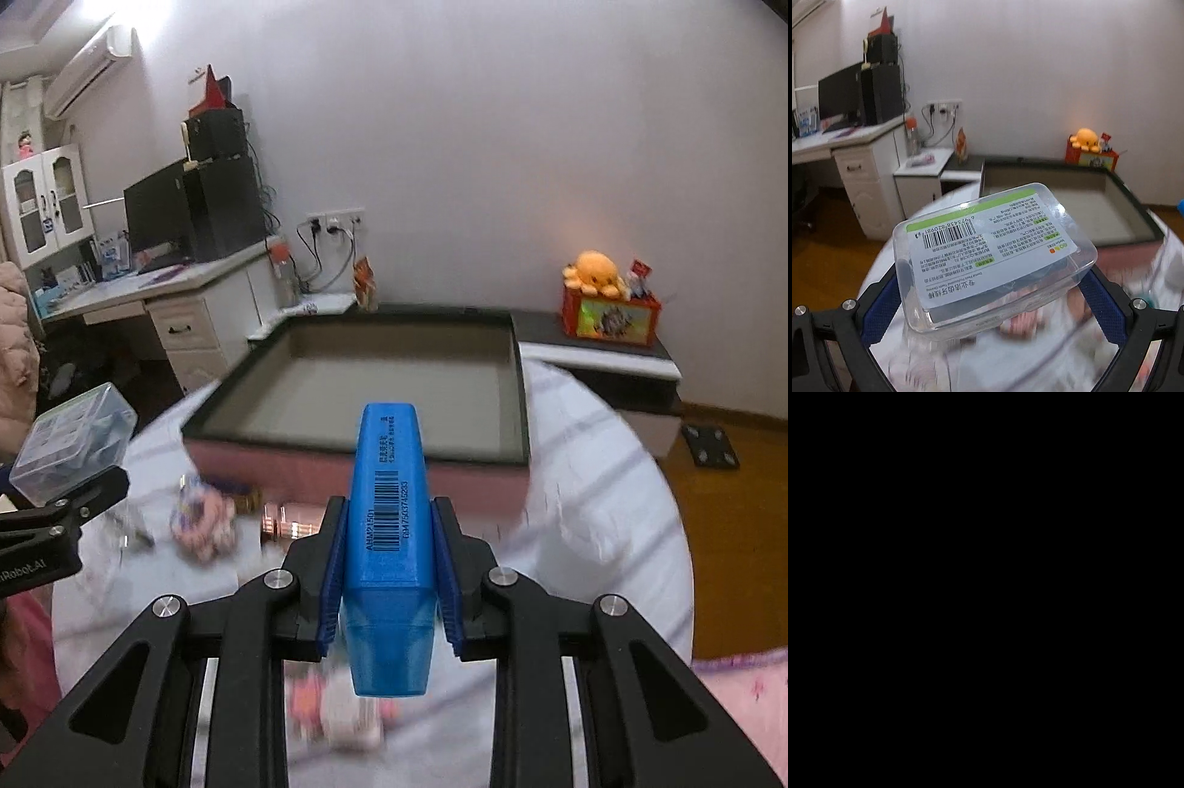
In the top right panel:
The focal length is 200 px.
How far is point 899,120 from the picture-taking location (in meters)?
1.130

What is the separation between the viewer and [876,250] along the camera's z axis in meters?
1.162

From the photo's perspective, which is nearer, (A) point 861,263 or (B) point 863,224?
(A) point 861,263

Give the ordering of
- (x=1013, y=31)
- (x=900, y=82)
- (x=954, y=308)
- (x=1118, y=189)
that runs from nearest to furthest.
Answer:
1. (x=954, y=308)
2. (x=1118, y=189)
3. (x=1013, y=31)
4. (x=900, y=82)

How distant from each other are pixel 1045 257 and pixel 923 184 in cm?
113.8

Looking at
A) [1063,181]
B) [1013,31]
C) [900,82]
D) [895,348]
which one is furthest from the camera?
[900,82]

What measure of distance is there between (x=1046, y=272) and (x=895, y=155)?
1247 mm

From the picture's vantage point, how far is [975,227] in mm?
91

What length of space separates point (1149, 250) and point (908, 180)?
1.170 metres

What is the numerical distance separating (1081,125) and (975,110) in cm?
73.9

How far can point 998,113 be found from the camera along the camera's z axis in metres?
1.268

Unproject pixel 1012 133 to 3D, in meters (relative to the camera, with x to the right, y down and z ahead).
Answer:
(0.163, -0.425, 1.332)

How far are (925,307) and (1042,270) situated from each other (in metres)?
0.049

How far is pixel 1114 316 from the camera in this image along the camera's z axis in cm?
5.9

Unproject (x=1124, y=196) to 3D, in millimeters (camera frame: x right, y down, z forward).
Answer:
(264, -2, 327)

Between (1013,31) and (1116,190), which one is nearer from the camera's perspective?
(1116,190)

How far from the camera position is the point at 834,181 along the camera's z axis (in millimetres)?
1692

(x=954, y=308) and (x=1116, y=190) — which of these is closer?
(x=954, y=308)

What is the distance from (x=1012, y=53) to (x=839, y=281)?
5.861 feet

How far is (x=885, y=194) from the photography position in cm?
105.9

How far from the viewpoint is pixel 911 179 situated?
112.8 cm

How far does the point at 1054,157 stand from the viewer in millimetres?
1389

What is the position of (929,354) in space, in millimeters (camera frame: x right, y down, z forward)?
(-60, 157, 149)
